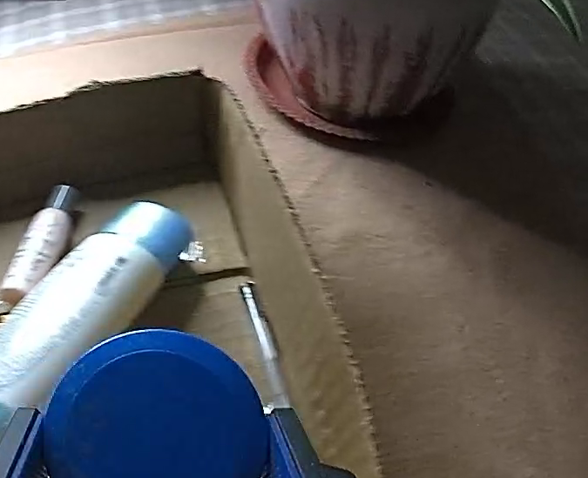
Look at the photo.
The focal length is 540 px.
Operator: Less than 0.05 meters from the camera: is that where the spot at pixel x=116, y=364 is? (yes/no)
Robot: No
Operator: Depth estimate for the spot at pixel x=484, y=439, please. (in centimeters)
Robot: 23.5 centimeters
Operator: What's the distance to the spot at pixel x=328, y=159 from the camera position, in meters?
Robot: 0.336 meters
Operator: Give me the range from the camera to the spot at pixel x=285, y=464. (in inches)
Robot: 3.9 inches
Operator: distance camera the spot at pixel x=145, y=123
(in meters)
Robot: 0.285 meters
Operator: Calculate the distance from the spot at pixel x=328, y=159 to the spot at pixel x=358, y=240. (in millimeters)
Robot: 64 millimeters
